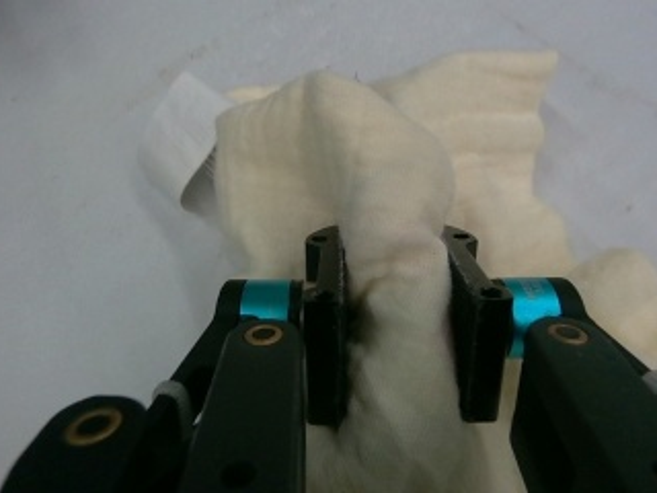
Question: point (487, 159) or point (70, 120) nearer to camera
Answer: Point (487, 159).

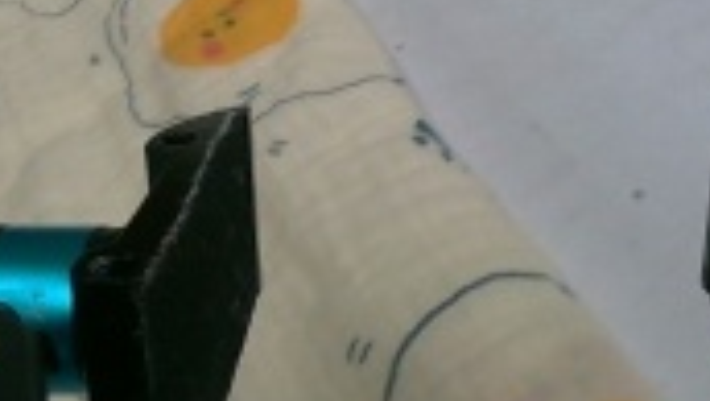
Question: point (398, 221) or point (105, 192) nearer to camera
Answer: Point (398, 221).

